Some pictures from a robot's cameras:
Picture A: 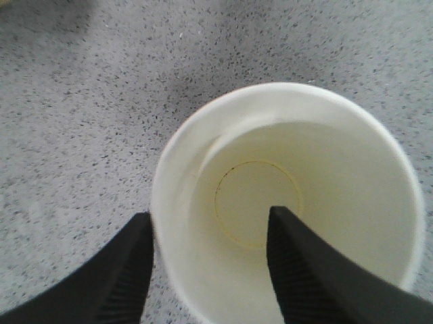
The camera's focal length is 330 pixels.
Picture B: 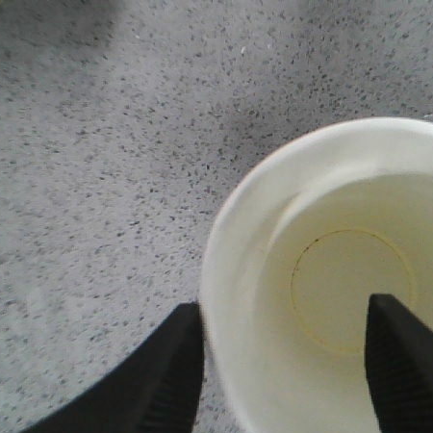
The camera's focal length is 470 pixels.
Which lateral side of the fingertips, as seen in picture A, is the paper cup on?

right

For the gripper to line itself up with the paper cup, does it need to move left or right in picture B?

right

